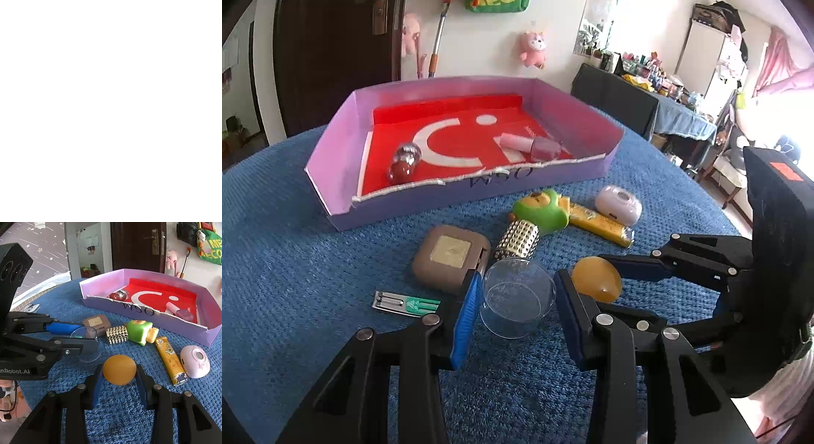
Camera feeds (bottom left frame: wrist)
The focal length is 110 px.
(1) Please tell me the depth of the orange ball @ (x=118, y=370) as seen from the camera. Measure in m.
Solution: 0.109
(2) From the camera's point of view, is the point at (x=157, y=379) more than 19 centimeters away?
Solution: no
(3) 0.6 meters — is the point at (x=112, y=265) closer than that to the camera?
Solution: no
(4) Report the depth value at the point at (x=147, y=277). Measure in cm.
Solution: 32.5
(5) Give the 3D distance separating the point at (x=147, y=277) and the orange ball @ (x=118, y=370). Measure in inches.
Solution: 13.7
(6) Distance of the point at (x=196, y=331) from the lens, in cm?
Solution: 13.1
